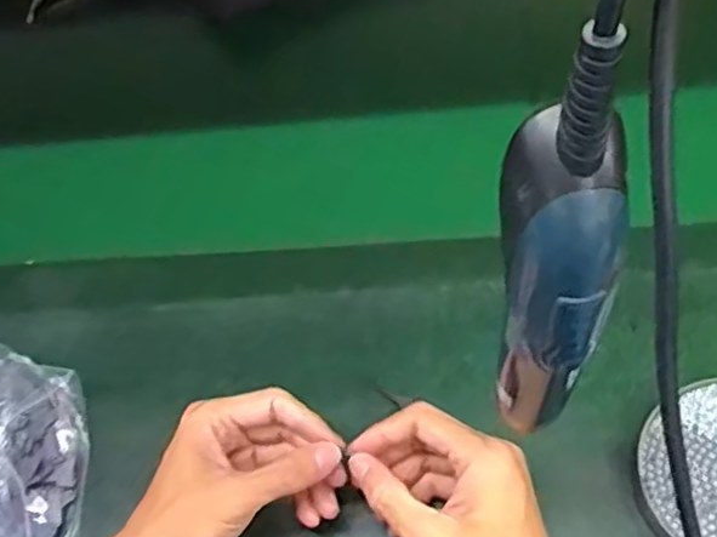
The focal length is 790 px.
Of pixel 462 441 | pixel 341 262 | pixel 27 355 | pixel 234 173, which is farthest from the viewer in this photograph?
pixel 234 173

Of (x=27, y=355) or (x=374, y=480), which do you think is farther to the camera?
(x=27, y=355)

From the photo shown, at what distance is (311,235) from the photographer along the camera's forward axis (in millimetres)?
578

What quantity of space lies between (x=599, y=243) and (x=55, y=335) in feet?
1.225

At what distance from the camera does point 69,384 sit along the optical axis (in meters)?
0.479

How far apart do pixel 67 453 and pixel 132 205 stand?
21.2 cm

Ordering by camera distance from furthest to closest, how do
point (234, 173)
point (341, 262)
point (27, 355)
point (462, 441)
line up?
point (234, 173) → point (341, 262) → point (27, 355) → point (462, 441)

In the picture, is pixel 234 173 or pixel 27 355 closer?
pixel 27 355

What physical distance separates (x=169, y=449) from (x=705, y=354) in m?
0.329

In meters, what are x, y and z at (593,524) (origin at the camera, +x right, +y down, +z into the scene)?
(0.132, 0.145, 0.448)

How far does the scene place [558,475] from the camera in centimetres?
45.6

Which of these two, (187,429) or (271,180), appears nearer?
(187,429)

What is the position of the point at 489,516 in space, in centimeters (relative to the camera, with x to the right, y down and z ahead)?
(6.3, 12.1, 38.3)

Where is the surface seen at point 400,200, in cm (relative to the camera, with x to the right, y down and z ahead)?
(2.9, -4.8, 56.1)

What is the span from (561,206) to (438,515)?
21.2 centimetres

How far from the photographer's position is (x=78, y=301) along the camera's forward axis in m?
0.508

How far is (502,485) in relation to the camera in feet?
1.283

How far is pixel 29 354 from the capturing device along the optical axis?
482 millimetres

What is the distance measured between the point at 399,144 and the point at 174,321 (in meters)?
0.200

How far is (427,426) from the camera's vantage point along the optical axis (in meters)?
0.414

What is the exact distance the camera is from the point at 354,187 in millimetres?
569

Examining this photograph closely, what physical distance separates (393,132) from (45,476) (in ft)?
1.058

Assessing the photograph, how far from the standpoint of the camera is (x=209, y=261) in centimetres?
53.5
